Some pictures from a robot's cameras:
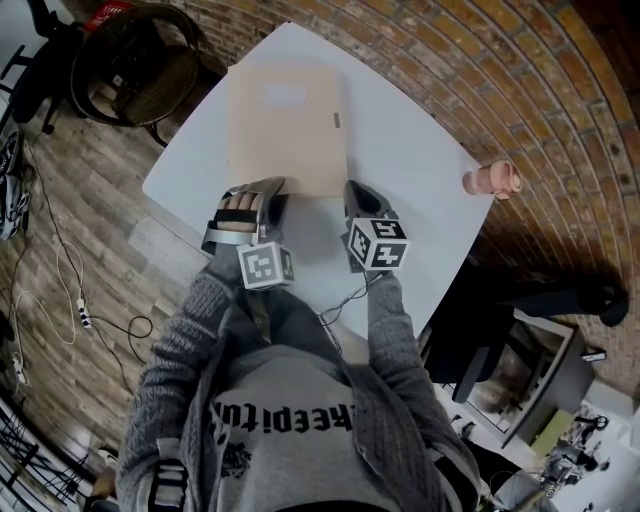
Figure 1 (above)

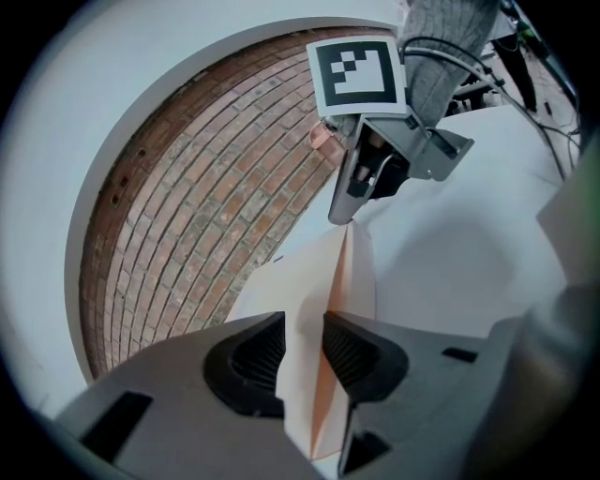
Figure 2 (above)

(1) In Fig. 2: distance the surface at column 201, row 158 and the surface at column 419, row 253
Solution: 59.4 centimetres
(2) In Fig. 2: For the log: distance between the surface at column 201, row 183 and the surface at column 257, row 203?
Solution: 20.1 centimetres
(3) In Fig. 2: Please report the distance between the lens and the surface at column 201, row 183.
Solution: 38.1 centimetres
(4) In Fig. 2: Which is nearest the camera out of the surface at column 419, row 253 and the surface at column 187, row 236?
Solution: the surface at column 419, row 253
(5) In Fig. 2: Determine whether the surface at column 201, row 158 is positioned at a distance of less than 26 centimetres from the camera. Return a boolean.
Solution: false
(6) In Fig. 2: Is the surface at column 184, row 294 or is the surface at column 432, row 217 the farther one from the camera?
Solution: the surface at column 184, row 294
